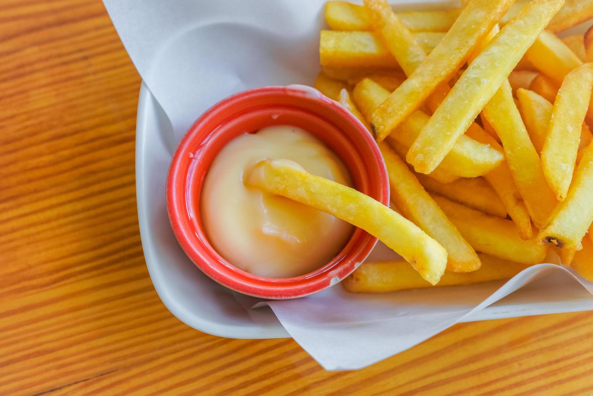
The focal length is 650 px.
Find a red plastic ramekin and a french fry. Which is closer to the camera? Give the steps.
Red plastic ramekin: pixel (250, 121), depth ≈ 23.0 cm
French fry: pixel (352, 212), depth ≈ 19.0 cm
Depths: 19.0 < 23.0
Closer: french fry
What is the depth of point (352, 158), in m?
0.227
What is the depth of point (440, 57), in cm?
20.8
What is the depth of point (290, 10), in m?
0.241
